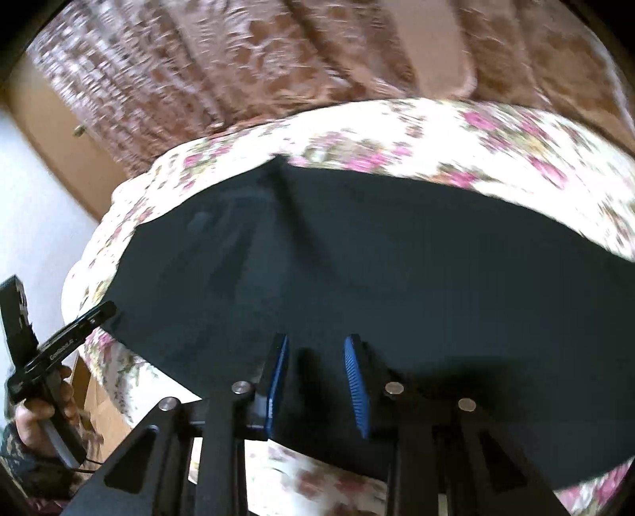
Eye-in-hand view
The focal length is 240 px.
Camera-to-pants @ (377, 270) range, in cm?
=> The range from the camera to the pants @ (377, 270) is 15 cm.
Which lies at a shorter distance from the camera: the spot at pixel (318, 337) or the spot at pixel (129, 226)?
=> From the camera's viewpoint, the closer of the spot at pixel (318, 337) and the spot at pixel (129, 226) is the spot at pixel (318, 337).
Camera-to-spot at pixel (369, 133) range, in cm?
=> The distance between the lens and the spot at pixel (369, 133) is 29 cm.
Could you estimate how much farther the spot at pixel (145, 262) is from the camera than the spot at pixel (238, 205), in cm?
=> Subtracting the depth of the spot at pixel (238, 205) from that of the spot at pixel (145, 262) gives 4 cm.
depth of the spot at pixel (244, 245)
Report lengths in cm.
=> By my estimate, the spot at pixel (244, 245) is 20 cm from the camera.
